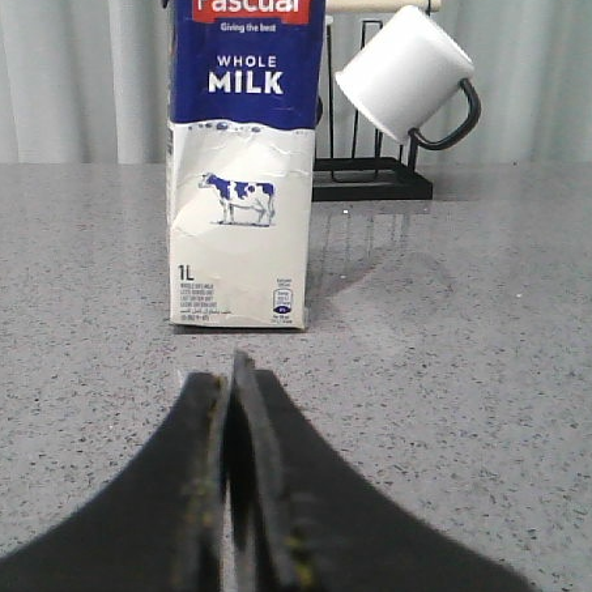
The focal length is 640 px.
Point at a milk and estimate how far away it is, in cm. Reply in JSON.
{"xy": [248, 38], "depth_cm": 30.0}
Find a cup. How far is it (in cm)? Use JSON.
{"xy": [412, 65], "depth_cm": 53.3}
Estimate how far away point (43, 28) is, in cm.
72.0
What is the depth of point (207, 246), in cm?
33.2
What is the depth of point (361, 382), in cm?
30.7
